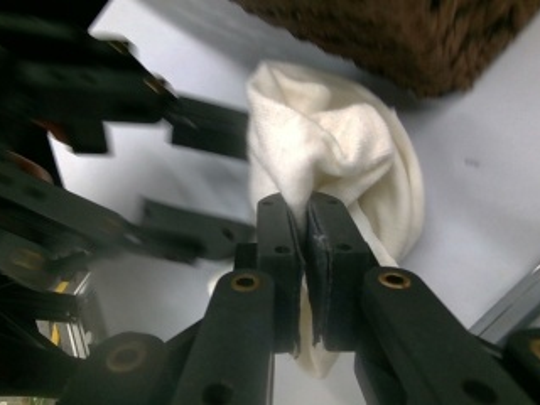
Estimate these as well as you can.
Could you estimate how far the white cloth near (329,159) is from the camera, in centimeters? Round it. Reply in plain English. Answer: The camera sees the white cloth near (329,159) at a depth of 9 centimeters.
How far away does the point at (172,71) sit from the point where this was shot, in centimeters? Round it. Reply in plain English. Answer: The camera is separated from the point at (172,71) by 25 centimeters.
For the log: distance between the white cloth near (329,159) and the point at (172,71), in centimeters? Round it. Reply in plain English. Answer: The vector from the white cloth near (329,159) to the point at (172,71) has a length of 20 centimeters.
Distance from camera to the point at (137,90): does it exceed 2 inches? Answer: Yes.
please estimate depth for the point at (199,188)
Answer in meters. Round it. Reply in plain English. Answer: Seen from the camera, the point at (199,188) lies at a depth of 0.19 meters.
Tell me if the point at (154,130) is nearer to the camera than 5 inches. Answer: No.
